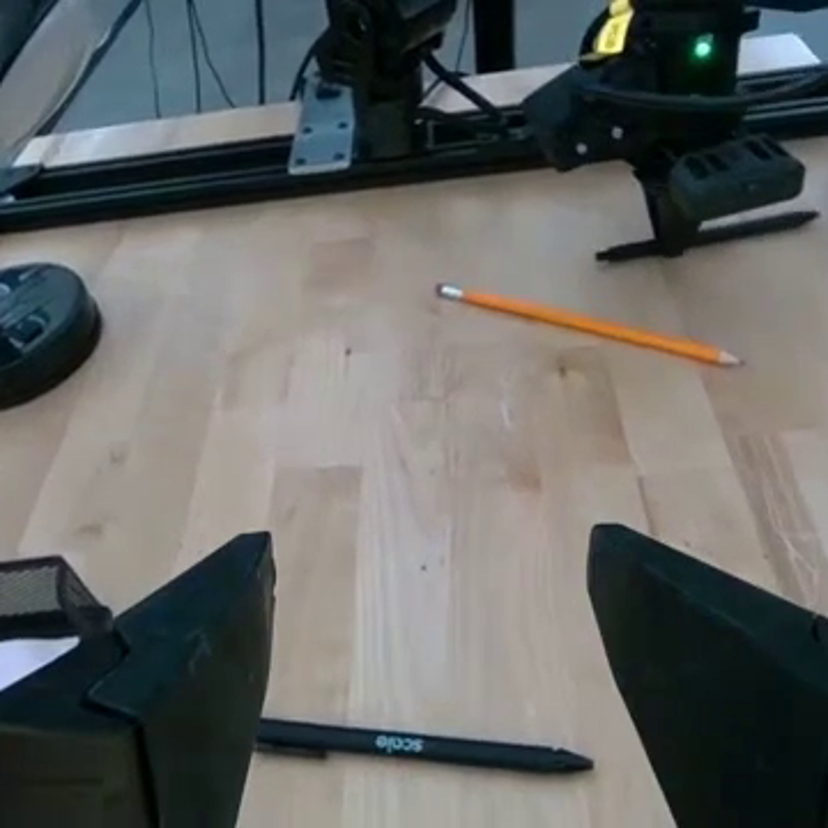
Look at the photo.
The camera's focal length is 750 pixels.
Input: How far is the orange pencil from where the picture was taken (mm)? Roughly is fine. Say it as you would aloud.
Output: four hundred twenty-two millimetres
Input: Lining up with the black pen — what's the left/right and up/down move for the gripper (mm)? Roughly is fine. Say it as you would aloud.
Output: thirty-one millimetres to the left, then one hundred seventy millimetres down
Input: In which direction and by how much should the end effector translate sideways to align with the orange pencil (mm)? Roughly is fine. Say it as you would aloud.
Output: one hundred seventy millimetres to the right
Input: Give the along-axis distance from the fingertip plane to the black pen. [mm] Roughly is fine. Say it as you would aloud.
Output: one hundred forty-five millimetres
